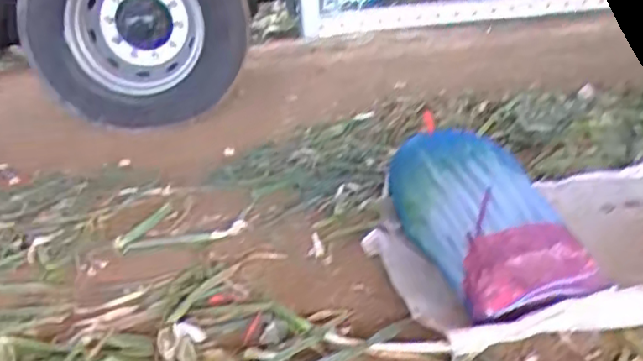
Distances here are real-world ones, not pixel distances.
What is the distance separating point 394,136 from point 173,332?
1436 millimetres

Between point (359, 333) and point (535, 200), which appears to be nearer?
point (359, 333)

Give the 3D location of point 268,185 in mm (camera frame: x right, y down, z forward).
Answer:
(-180, 18, 2111)

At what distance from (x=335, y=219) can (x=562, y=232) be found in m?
0.692

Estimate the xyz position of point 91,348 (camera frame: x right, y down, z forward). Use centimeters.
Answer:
(-45.1, 33.0, 122.4)

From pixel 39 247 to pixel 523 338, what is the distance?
1207 mm

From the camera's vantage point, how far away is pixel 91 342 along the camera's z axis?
1.274m

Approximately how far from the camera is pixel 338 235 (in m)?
1.649

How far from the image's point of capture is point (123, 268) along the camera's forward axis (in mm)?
1519

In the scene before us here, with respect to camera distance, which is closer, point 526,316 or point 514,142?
point 526,316

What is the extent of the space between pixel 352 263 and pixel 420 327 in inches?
12.87

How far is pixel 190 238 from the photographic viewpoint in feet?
5.521

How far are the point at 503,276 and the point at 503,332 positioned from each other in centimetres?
10.2

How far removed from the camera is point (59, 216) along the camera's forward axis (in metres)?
1.750

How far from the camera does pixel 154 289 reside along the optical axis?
145.6 centimetres

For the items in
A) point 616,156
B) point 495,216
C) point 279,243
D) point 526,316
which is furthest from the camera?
point 616,156

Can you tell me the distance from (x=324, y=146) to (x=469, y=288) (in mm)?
1377

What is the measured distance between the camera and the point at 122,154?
89.84 inches

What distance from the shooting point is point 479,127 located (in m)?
2.367

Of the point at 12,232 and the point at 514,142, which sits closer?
the point at 12,232

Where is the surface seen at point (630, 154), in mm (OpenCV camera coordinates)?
(1056, -87, 2133)

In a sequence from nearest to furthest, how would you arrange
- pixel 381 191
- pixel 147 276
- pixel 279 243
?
pixel 147 276 → pixel 279 243 → pixel 381 191

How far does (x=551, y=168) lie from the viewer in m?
2.073
